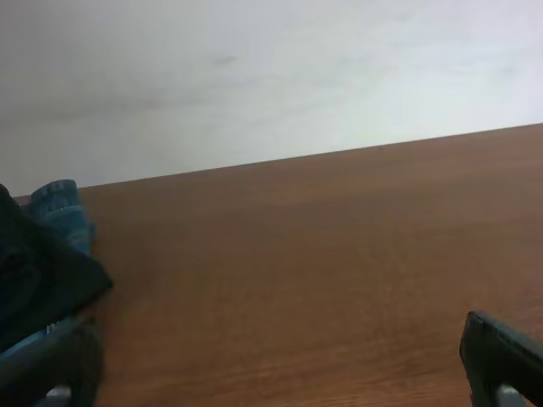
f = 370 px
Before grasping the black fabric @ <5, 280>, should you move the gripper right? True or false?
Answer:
false
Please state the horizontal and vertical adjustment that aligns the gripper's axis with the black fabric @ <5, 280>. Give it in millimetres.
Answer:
left by 208 millimetres, then down by 101 millimetres
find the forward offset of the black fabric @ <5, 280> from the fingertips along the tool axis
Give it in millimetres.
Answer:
148 millimetres
